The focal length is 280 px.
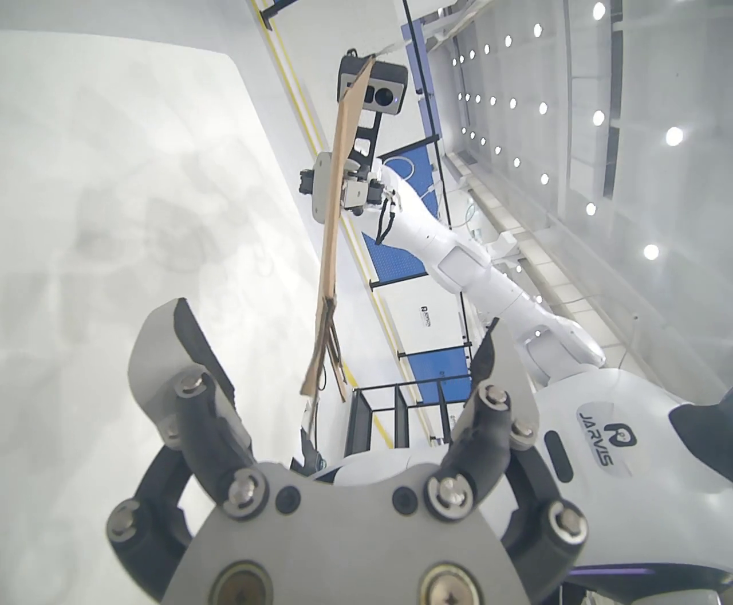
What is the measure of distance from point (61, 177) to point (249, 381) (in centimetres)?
30.5

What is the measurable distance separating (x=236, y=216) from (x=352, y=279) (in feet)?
8.726

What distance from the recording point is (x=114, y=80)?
26.5 centimetres

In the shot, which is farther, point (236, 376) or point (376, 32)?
point (376, 32)

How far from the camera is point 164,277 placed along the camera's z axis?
296 millimetres

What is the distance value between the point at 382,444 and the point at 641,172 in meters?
4.234

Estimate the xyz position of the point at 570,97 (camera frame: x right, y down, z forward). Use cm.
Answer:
(301.2, -287.3, 345.9)

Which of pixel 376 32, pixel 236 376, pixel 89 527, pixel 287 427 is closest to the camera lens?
pixel 89 527

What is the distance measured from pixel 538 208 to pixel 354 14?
4.385 m

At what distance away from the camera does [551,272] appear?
466.2 centimetres

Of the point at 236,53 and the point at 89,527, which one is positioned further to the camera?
the point at 236,53

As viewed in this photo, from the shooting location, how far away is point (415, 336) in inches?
163.98

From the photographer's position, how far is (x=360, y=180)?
0.261m

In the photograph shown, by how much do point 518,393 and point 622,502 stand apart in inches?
14.64

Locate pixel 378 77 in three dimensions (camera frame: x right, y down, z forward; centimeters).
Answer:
(2.6, -21.4, 24.5)

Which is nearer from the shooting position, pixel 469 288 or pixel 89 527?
pixel 89 527

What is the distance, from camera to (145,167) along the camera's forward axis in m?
0.293

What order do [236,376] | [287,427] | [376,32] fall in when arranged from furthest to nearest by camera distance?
[376,32] > [287,427] > [236,376]

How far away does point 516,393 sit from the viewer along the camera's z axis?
0.085 metres

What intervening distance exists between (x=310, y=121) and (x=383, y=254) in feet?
5.488

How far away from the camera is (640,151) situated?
2.790 metres

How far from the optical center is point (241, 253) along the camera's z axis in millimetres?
435

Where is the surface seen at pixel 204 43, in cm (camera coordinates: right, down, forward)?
(-80.5, -145.7, 139.5)
